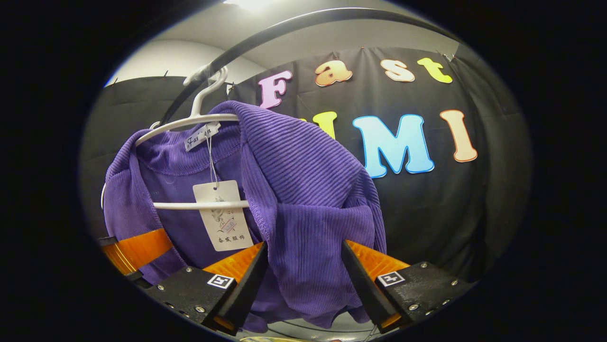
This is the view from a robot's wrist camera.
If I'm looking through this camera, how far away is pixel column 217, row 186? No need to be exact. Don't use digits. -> fourteen centimetres
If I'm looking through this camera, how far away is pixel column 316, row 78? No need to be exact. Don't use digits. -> seventy-eight centimetres
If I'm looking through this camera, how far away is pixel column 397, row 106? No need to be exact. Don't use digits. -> fifty-seven centimetres
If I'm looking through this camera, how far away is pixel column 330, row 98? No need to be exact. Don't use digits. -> seventy-five centimetres
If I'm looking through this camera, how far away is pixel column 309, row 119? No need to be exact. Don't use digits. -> eighty-two centimetres
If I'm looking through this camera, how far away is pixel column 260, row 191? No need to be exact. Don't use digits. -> eleven centimetres
